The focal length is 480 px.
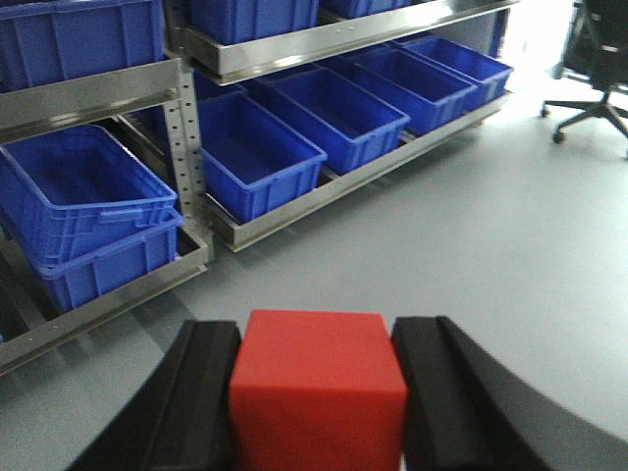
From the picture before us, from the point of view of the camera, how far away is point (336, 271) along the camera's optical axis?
1688 mm

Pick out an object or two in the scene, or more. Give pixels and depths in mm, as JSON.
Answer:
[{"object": "red cube", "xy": [319, 393], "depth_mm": 91}]

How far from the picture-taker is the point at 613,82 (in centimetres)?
241.3

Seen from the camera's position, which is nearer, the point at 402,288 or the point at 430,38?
the point at 402,288

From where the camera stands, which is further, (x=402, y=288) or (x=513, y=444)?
(x=402, y=288)

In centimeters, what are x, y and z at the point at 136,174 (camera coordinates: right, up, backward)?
(-48.1, 12.3, -133.0)

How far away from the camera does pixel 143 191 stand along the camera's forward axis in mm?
1317

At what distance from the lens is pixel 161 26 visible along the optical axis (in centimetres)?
104.6

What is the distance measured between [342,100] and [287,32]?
77.1 cm

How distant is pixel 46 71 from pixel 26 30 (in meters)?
0.083

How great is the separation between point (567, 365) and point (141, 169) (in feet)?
4.277

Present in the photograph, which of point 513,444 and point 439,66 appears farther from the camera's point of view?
point 439,66

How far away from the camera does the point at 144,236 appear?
1211mm

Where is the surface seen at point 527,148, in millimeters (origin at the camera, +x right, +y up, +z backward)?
(1125, 370, -2559)

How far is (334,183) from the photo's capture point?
174.8 centimetres

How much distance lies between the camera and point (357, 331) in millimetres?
109

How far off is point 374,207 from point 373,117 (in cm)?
37.3

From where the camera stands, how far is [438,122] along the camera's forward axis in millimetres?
2109
